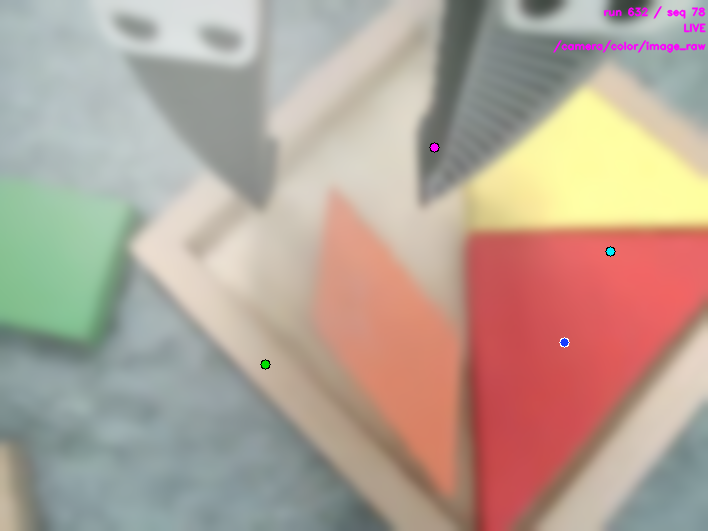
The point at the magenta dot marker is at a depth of 108 mm.
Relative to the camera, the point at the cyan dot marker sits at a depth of 119 mm.
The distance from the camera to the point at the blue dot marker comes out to 114 mm.
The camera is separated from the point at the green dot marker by 116 mm.
